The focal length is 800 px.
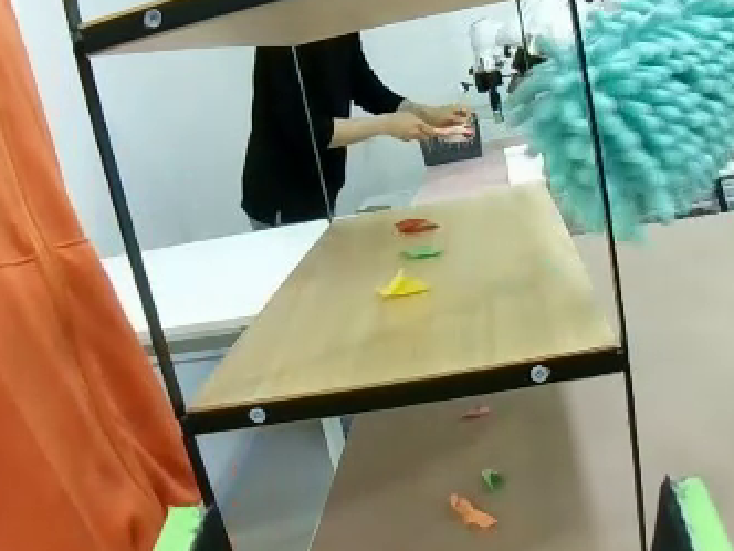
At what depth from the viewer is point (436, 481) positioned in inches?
22.25

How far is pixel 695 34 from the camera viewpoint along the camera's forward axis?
0.36 meters

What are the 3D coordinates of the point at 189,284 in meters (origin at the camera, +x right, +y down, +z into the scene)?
(-0.303, 0.015, 1.341)

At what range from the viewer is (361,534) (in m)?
0.52

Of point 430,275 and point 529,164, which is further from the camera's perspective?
point 529,164

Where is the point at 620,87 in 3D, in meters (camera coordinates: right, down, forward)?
(0.117, -0.087, 0.352)

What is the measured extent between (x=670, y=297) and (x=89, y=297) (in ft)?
1.88

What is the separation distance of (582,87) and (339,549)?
1.080 ft

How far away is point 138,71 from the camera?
2.45 meters

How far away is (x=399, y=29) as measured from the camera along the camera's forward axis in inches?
138.37

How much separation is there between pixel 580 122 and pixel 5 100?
0.46 m

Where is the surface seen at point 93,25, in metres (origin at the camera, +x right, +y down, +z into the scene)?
(-0.114, -0.104, 0.310)

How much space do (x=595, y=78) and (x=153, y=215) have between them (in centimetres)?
225.4

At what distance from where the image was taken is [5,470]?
0.51 meters

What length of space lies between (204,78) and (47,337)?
2.61 meters

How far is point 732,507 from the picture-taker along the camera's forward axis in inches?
17.52

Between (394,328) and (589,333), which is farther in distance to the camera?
(394,328)

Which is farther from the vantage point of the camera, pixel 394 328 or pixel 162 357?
pixel 394 328

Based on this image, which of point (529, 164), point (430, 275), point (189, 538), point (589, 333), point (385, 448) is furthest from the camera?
point (529, 164)

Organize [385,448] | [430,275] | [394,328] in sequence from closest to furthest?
1. [394,328]
2. [430,275]
3. [385,448]

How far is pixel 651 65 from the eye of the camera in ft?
1.16

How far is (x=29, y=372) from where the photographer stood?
0.53 metres

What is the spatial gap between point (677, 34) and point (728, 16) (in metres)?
0.04
